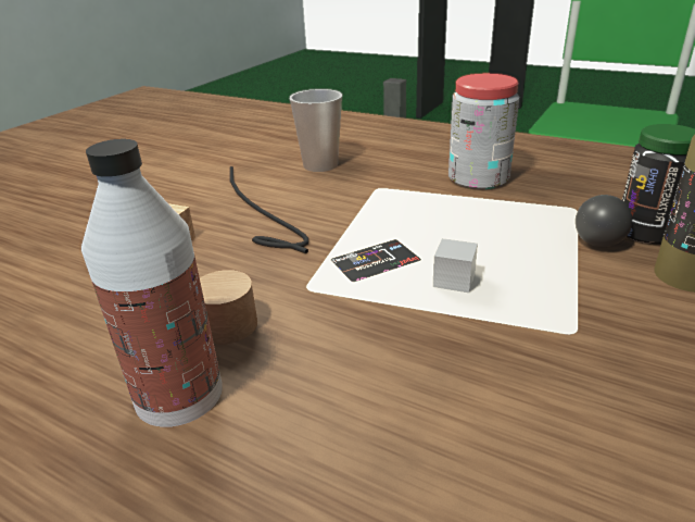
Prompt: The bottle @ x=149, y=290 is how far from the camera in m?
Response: The bottle @ x=149, y=290 sits about 0.356 m away.

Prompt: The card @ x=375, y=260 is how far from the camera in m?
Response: The card @ x=375, y=260 sits about 0.606 m away.

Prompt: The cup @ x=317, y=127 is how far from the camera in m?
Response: The cup @ x=317, y=127 sits about 0.787 m away.

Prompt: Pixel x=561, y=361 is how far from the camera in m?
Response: Pixel x=561, y=361 sits about 0.460 m away.

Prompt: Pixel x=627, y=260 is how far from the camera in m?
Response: Pixel x=627, y=260 sits about 0.587 m away.

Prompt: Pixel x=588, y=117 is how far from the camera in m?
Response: Pixel x=588, y=117 sits about 1.996 m away.

